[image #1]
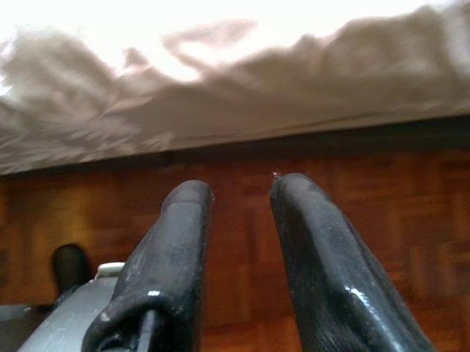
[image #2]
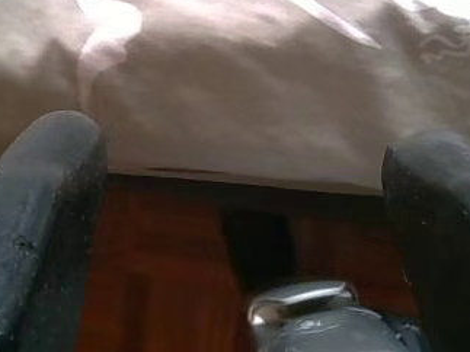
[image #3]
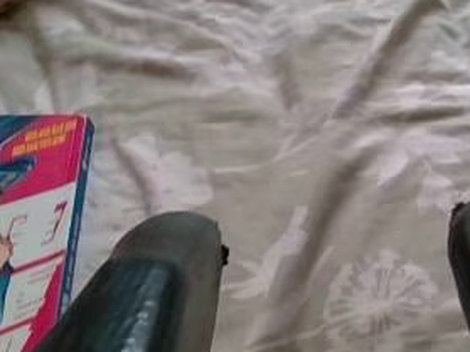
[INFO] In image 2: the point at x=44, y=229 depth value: 0.07m
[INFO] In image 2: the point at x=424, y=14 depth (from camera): 0.23m
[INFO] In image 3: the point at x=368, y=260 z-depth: 0.34m
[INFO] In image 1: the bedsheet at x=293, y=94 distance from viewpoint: 0.34m
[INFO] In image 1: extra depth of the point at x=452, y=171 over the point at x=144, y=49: 0.61m
